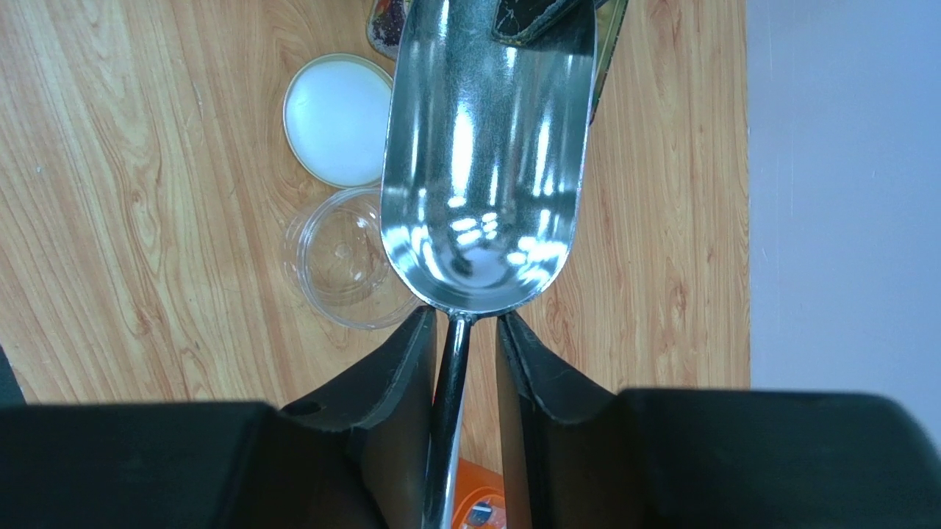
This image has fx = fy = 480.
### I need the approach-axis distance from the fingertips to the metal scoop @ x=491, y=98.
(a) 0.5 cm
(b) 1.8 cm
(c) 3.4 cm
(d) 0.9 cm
(c)

